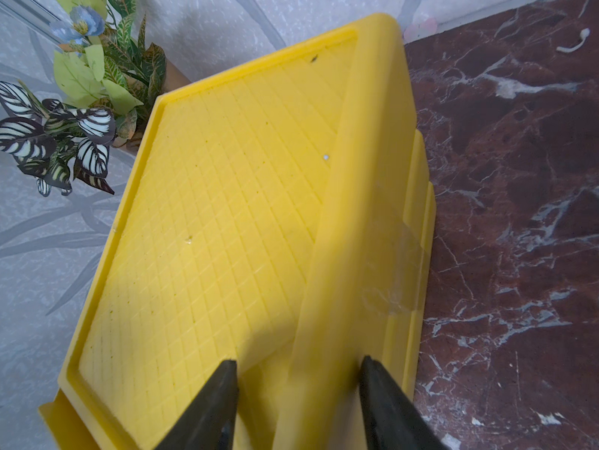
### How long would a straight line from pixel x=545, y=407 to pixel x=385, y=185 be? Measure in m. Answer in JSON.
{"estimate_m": 0.24}

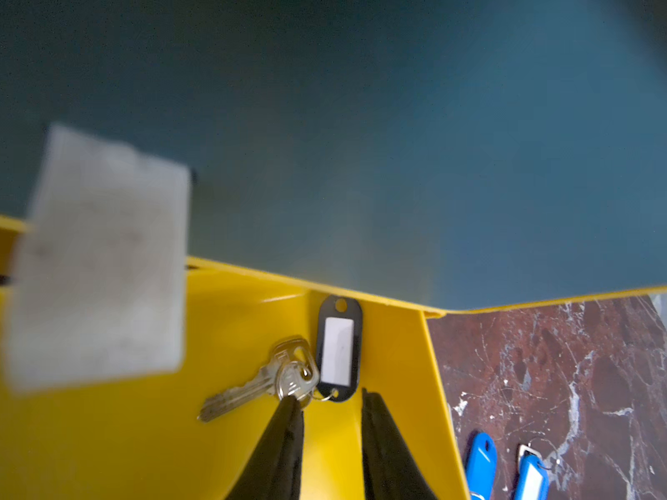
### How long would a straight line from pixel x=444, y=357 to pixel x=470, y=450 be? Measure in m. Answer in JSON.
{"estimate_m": 0.05}

